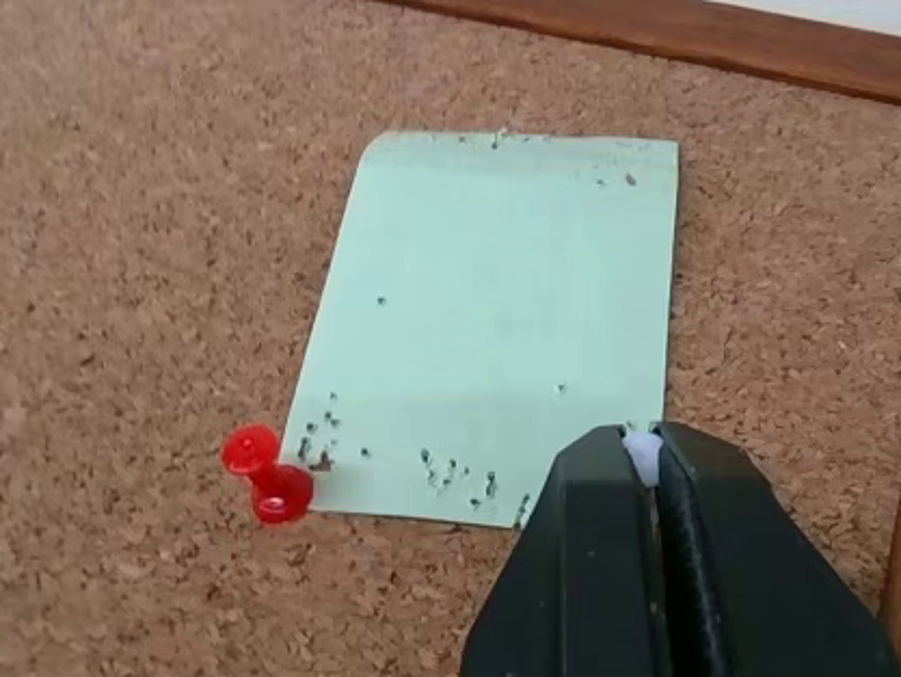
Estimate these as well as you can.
If a tool sweeps the green note leftward in the camera image, does the green note get closer to the red pushpin? Format: JSON
=> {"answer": "yes"}
Quick one: tapping the red pushpin to move it nearer the green note. right or left side, as seen in the image? Format: JSON
=> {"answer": "left"}
